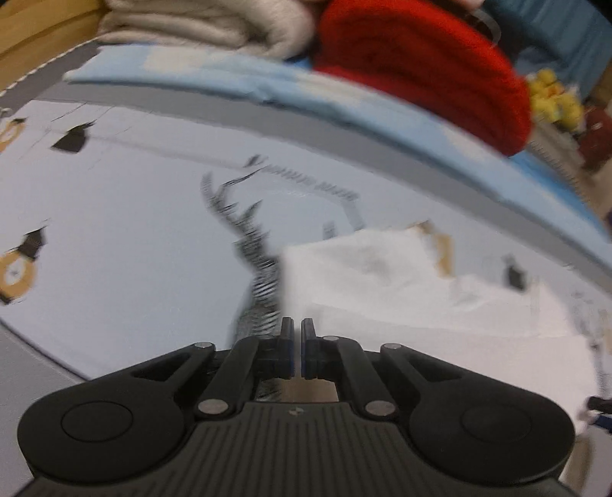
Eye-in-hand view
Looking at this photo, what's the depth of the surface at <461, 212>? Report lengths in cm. 35.8cm
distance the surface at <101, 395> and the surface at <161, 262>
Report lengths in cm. 16.4cm
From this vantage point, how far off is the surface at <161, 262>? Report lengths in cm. 20.5cm
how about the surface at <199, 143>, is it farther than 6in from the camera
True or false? True
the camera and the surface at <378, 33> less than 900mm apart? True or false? True
